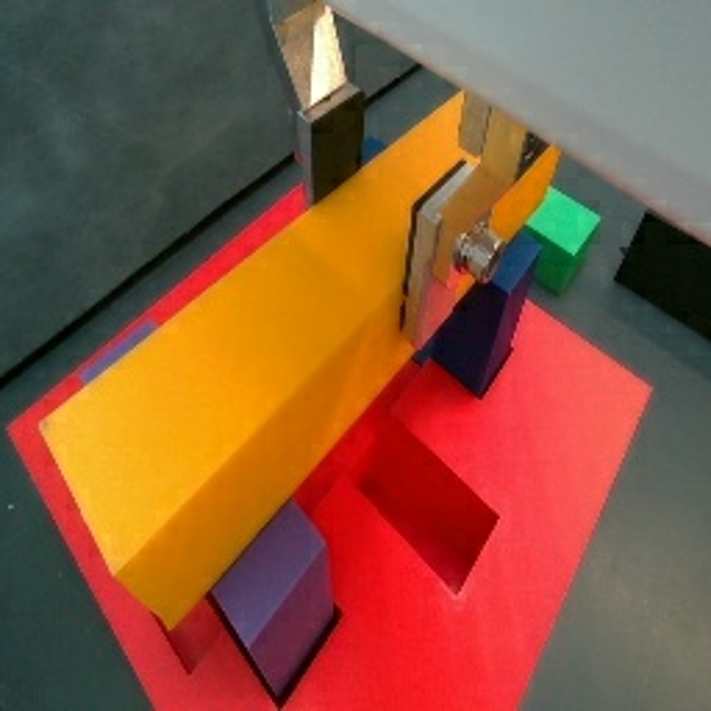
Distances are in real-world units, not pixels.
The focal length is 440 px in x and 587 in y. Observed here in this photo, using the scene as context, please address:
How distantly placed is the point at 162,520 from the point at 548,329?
21.4 cm

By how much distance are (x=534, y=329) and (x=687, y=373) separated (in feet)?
0.46

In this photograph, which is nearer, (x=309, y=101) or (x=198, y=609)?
(x=309, y=101)

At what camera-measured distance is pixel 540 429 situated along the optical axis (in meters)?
0.21

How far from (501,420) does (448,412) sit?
26 millimetres

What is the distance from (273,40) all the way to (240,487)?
8.9 centimetres

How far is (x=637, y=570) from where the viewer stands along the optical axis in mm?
230

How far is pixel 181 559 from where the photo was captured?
0.10m

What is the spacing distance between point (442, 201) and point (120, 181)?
11.88 inches

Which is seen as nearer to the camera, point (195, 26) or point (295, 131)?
point (295, 131)

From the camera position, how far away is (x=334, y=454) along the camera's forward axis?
21.0 cm

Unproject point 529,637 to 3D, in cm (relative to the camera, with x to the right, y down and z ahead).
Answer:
(7.0, 8.0, 16.6)

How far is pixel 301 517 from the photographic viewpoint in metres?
0.13

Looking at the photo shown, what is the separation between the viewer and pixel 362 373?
0.13 meters

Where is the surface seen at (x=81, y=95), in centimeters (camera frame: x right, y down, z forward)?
(-19.3, -14.4, 31.3)

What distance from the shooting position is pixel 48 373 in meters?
0.30

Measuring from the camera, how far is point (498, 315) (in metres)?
0.18

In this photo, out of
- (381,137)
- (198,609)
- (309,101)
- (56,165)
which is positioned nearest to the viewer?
(309,101)

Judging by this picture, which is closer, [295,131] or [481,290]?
[295,131]

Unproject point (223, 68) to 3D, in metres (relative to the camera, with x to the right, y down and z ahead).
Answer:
(-0.105, -0.186, 0.369)

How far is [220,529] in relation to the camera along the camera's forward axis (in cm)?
10.7

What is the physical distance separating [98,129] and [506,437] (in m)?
0.32

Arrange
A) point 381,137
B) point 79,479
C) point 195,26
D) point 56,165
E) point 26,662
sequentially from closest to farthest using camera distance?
point 79,479
point 26,662
point 56,165
point 195,26
point 381,137
